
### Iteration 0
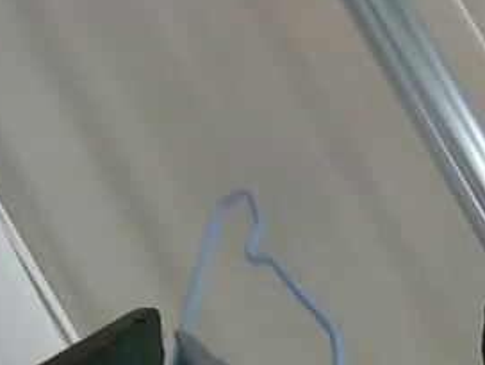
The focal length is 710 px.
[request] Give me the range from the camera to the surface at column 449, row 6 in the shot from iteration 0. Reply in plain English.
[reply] The range from the camera to the surface at column 449, row 6 in the shot from iteration 0 is 67.7 cm.

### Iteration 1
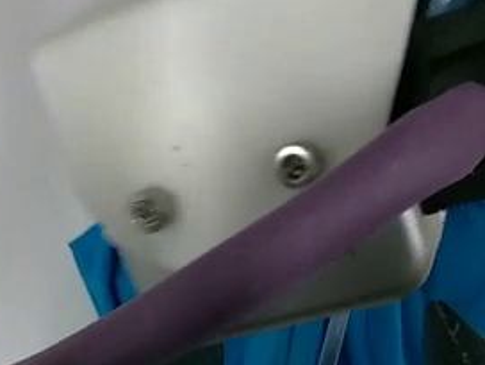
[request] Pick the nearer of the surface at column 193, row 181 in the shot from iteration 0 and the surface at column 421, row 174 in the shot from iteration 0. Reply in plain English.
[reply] The surface at column 193, row 181 in the shot from iteration 0 and the surface at column 421, row 174 in the shot from iteration 0 differ in depth, and the closer of them is the surface at column 421, row 174 in the shot from iteration 0.
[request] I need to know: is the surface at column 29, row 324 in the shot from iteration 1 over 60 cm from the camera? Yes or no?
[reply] No
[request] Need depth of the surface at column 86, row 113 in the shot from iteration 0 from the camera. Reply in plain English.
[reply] The surface at column 86, row 113 in the shot from iteration 0 sits 79.1 cm from the camera.
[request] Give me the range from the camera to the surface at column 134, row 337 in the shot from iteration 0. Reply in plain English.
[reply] The surface at column 134, row 337 in the shot from iteration 0 appears at a camera distance of 13.0 cm.
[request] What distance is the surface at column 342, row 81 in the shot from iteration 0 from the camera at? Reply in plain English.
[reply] In camera coordinates, the surface at column 342, row 81 in the shot from iteration 0 has a depth of 62.4 cm.
